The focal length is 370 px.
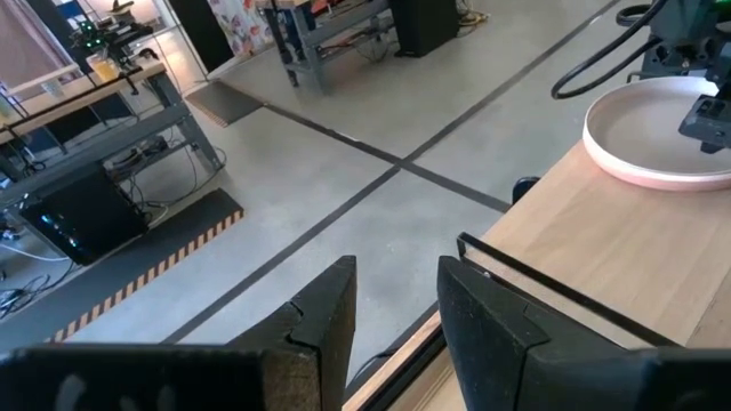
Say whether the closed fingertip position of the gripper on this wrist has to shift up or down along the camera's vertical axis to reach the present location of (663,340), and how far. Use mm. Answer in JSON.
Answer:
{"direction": "down", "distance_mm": 77}

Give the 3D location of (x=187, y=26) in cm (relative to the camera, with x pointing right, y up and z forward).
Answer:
(-229.8, 232.3, 468.1)

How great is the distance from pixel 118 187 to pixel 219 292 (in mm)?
1132

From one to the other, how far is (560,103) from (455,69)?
1.087 metres

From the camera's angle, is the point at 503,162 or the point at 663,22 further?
the point at 503,162

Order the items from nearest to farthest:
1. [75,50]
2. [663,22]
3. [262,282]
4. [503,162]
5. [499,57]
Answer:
[663,22], [262,282], [503,162], [75,50], [499,57]

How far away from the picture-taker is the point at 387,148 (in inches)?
100.55

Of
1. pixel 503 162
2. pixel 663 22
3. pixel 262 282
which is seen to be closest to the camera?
pixel 663 22

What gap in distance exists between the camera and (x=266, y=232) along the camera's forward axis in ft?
7.275

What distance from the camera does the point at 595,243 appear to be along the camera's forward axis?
379 mm

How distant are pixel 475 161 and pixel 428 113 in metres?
0.741

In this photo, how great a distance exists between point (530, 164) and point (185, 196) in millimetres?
2375

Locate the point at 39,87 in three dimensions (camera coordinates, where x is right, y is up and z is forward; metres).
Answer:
(-1.941, 0.717, 2.162)

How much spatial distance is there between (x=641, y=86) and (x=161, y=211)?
288.1cm

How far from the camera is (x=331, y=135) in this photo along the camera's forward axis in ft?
9.578

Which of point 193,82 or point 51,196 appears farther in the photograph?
point 193,82

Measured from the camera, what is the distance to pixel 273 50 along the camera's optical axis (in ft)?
16.977

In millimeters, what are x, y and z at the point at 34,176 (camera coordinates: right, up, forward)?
(-2000, 193, 2197)

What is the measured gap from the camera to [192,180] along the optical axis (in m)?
2.883

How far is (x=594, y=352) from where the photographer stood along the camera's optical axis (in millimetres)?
55

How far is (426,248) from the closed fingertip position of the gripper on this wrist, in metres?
1.721

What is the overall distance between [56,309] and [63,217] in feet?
1.801

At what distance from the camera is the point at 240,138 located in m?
3.289

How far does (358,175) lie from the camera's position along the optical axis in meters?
2.420

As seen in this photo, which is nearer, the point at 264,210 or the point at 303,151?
the point at 264,210

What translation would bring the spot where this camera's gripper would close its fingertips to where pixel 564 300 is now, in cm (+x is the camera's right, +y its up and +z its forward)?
(16.8, -6.5, 22.3)

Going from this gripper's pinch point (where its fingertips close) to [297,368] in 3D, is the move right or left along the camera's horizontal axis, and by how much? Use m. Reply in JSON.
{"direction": "left", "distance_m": 0.019}
